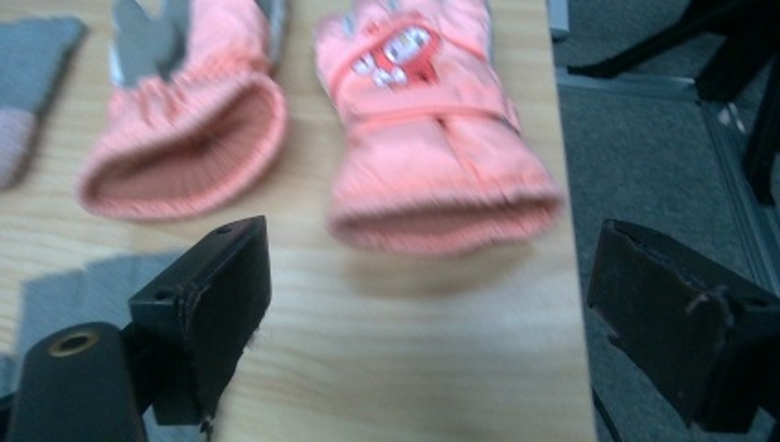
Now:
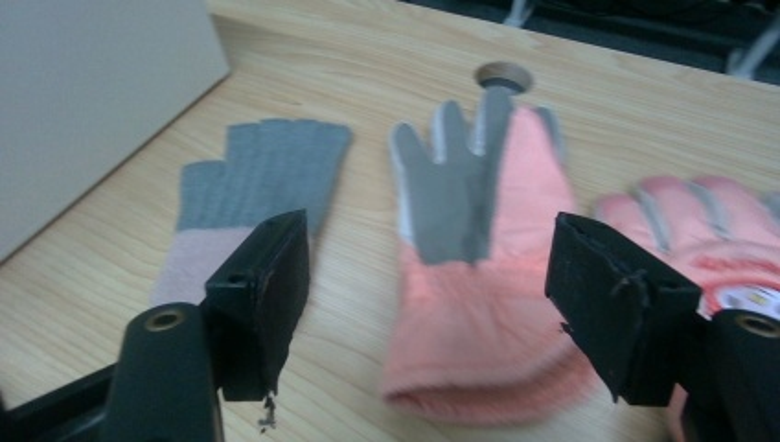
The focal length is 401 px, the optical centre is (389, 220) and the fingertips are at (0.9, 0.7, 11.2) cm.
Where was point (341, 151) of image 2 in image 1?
[70, 41]
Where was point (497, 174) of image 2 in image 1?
[191, 4]
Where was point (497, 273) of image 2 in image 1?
[189, 79]
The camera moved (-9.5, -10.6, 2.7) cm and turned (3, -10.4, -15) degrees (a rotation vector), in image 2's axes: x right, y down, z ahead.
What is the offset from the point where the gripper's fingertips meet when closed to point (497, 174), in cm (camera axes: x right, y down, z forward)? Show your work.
Match in image 1: (191, 4)
Lens distortion: small
Corrected for the turn = (191, 4) rotated by (-3, 10.4, 15) degrees = (331, 10)
Parallax in x = 331 - 497 = -166 px
Pixels from centre = 331 - 389 = -58 px
Depth = (focal length × move right - pixels from centre × move ahead) / parallax = (401 × (-9.5) - (-58) × 2.7) / (-166) = (-3809.5 - (-156.6)) / (-166) = -3652.9 / (-166) = 22.0 cm
Right of the camera = (x - centre x) × depth / focal length = (497 - 389) × 22.0 / 401 = 5.9 cm
Down from the camera = (y - centre y) × depth / focal length = (174 - 220) × 22.0 / 401 = -2.5 cm
From the fingertips = (right, down, depth) - fingertips = (5.9, -2.5, 22.0) - (0.9, 0.7, 11.2) = (5.0, -3.2, 10.8) cm
If I closed now, would that point be between the fingertips? no
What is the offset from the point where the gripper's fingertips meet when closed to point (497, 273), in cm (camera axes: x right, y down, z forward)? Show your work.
Match in image 1: (189, 79)
Lens distortion: small
Corrected for the turn = (189, 79) rotated by (-3, 10.4, 15) degrees = (311, 76)
Parallax in y = 76 - 273 = -197 px
Pixels from centre = 76 - 220 = -144 px
Depth = (focal length × move down - pixels from centre × move ahead) / parallax = (401 × (-10.6) - (-144) × 2.7) / (-197) = (-4250.6 - (-388.8)) / (-197) = -3861.8 / (-197) = 19.6 cm
Right of the camera = (x - centre x) × depth / focal length = (497 - 389) × 19.6 / 401 = 5.3 cm
Down from the camera = (y - centre y) × depth / focal length = (273 - 220) × 19.6 / 401 = 2.6 cm
From the fingertips = (right, down, depth) - fingertips = (5.3, 2.6, 19.6) - (0.9, 0.7, 11.2) = (4.4, 1.9, 8.4) cm
If I closed now, would that point be between the fingertips? no
